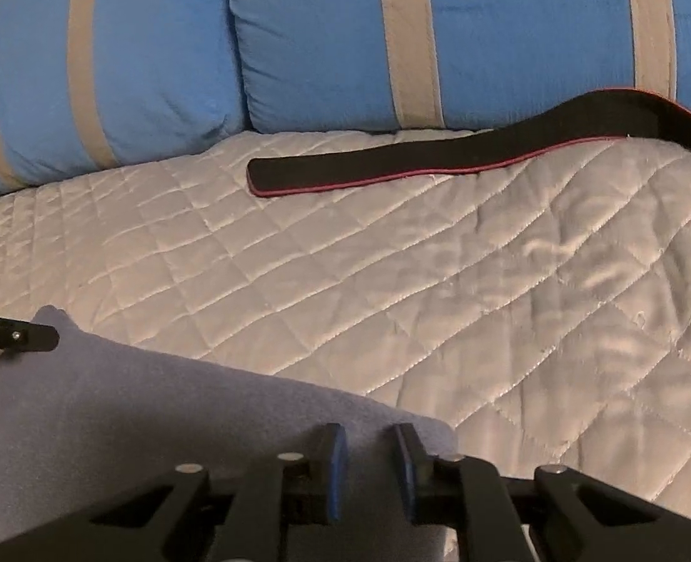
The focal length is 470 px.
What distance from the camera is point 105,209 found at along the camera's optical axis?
45.9 cm

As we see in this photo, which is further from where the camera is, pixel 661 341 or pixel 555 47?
pixel 555 47

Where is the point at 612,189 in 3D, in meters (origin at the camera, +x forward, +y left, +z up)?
(0.285, -0.186, 0.069)

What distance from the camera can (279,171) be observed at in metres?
0.404

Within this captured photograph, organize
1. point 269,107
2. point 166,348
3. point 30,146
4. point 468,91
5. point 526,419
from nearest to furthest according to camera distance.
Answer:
point 526,419 → point 166,348 → point 468,91 → point 269,107 → point 30,146

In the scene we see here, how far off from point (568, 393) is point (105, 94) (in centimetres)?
55.3

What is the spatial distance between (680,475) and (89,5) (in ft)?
2.230

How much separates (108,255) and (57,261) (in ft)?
0.339

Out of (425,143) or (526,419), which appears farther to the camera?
(425,143)

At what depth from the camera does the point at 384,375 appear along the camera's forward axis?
0.229 meters

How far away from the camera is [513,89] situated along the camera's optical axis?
366mm

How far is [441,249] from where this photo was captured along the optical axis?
30.0 cm

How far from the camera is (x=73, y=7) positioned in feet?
1.418

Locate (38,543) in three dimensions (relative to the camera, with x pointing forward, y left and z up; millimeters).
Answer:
(52, 49, -39)

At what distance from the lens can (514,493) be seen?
81 mm

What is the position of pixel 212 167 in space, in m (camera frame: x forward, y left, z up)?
(0.446, 0.133, 0.115)

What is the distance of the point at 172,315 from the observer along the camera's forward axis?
0.303 m

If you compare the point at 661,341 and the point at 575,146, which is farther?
the point at 575,146

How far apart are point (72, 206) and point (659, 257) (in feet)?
1.955

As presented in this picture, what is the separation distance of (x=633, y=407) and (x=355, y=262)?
19.4 cm

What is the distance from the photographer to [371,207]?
1.161 ft

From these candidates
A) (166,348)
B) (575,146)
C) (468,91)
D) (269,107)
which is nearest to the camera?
(166,348)

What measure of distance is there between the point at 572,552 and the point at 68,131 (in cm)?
64.2
